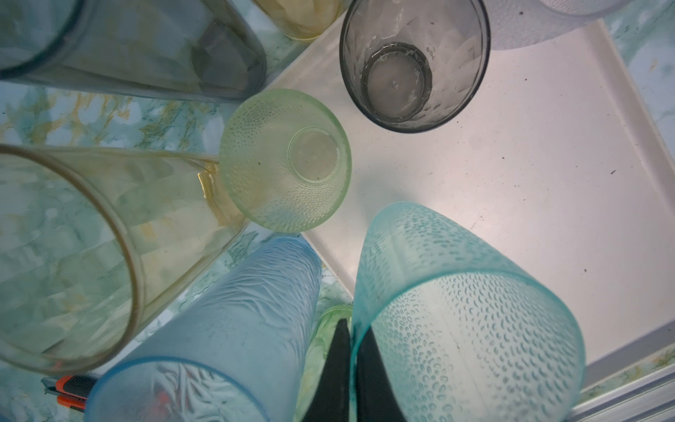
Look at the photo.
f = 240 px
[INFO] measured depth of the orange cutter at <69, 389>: 26.2 centimetres
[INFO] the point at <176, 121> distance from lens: 21.0 centimetres
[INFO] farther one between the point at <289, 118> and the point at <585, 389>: The point at <585, 389>
